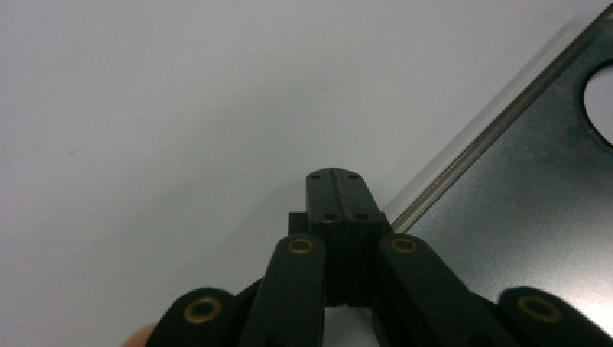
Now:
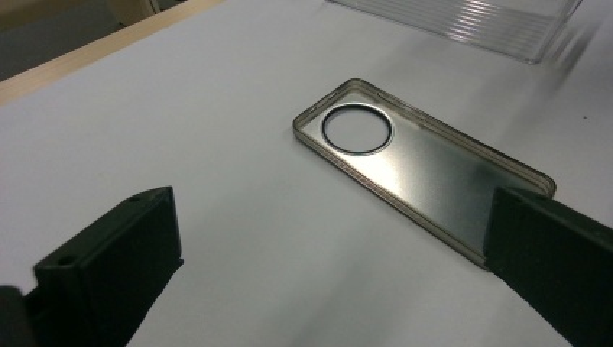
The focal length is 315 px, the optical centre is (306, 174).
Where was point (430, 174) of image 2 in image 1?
out of view
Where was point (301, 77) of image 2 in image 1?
out of view
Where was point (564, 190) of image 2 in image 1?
out of view
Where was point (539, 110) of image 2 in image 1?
out of view
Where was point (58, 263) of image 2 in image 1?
on the gripper
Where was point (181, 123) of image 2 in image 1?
[213, 61]
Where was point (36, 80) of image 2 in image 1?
out of view
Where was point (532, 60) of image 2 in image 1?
out of view
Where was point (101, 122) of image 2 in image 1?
[79, 51]
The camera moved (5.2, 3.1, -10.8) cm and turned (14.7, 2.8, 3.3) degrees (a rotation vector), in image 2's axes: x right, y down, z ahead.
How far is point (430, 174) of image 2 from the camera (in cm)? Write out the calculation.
Same point in image 1: out of view, so can't triangulate
Depth by eye ≈ 21.9 cm
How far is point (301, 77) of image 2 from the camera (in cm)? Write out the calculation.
Same point in image 1: out of view, so can't triangulate
Depth by eye ≈ 30.0 cm
